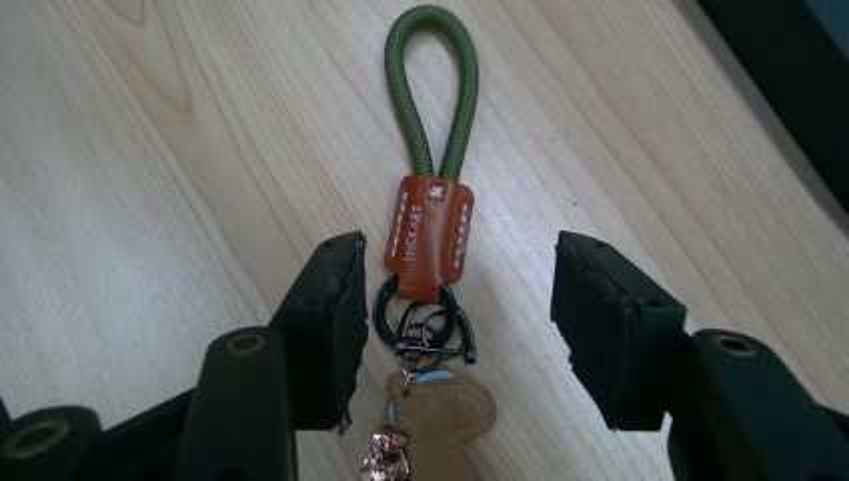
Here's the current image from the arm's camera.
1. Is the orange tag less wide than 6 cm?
Yes
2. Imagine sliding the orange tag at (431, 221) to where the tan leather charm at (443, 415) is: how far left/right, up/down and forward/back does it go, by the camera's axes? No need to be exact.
Right: 0 cm / down: 6 cm / back: 0 cm
